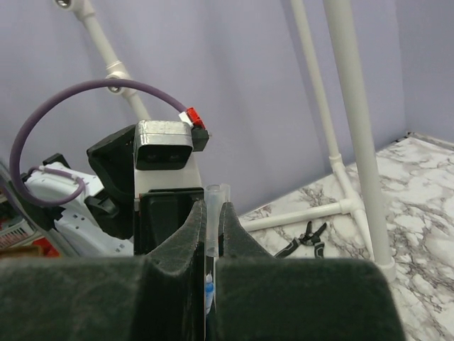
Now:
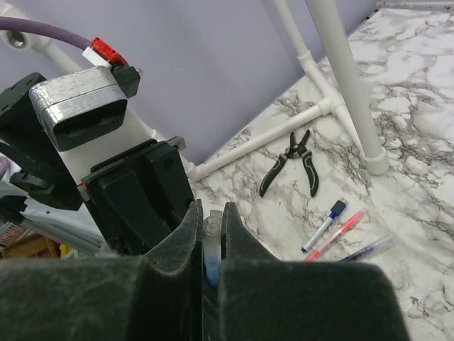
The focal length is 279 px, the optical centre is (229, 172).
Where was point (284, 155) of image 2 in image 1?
[298, 239]
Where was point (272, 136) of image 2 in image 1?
[291, 219]
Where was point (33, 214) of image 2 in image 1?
[64, 225]
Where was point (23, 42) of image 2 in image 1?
[117, 89]
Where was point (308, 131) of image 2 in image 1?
[325, 223]
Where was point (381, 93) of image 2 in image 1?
[399, 209]
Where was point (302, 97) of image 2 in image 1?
[326, 192]
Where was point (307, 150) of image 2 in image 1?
[320, 241]
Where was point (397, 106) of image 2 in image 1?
[412, 224]
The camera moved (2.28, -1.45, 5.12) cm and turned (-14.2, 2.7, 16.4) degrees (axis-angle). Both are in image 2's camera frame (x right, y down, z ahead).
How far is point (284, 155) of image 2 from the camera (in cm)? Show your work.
Same point in image 1: (298, 239)
Lens distortion: small
With the camera's turn undone = (298, 239) rotated by (14.2, -2.7, -16.4) degrees = (289, 150)
Shift in x = 289 - 284 = 5 px, too small to triangulate
Depth: about 59.1 cm
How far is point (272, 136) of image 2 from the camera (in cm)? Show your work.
Same point in image 1: (291, 219)
Lens distortion: small
With the camera's turn undone = (291, 219) rotated by (14.2, -2.7, -16.4) degrees = (278, 133)
Shift in x = 278 - 272 = 6 px, too small to triangulate
Depth: about 62.8 cm
